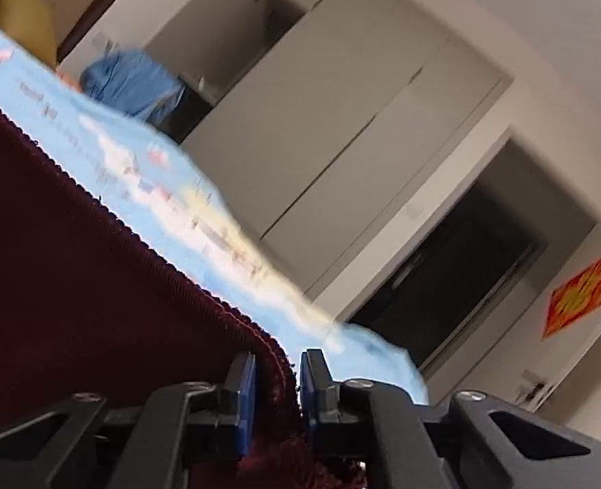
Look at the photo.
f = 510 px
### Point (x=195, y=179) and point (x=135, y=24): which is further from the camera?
Point (x=135, y=24) is deeper.

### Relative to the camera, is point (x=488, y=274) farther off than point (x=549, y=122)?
Yes.

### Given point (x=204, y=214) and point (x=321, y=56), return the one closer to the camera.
Point (x=204, y=214) is closer.

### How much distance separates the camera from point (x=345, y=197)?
10.1 feet or so.

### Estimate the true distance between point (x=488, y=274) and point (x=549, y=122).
Somewhere around 6.3 feet.

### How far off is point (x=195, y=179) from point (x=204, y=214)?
That's roughly 0.7 feet.

